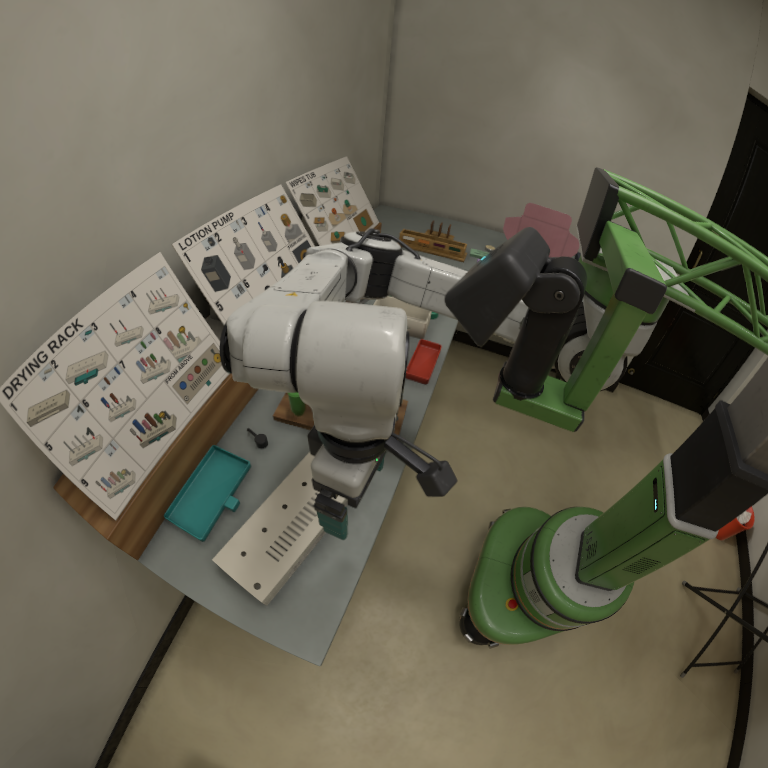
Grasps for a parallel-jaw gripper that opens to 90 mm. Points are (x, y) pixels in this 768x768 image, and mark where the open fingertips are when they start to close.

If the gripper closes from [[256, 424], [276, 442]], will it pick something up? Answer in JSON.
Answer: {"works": false, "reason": "slips"}

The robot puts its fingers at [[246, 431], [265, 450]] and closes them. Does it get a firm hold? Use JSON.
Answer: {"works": true}

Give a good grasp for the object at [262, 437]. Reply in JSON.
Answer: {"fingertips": [[255, 455], [269, 431]]}

